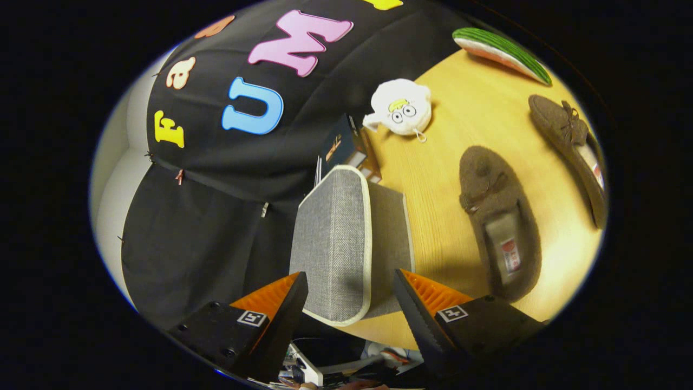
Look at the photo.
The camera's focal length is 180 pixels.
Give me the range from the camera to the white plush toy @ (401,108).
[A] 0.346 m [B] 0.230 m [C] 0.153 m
[A]
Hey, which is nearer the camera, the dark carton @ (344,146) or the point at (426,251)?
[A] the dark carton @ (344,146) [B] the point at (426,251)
[B]
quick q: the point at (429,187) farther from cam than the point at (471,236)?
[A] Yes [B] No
[A]
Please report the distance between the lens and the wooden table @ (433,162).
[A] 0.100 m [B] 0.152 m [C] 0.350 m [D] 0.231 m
[C]
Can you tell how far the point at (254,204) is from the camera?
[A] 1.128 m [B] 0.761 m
[A]
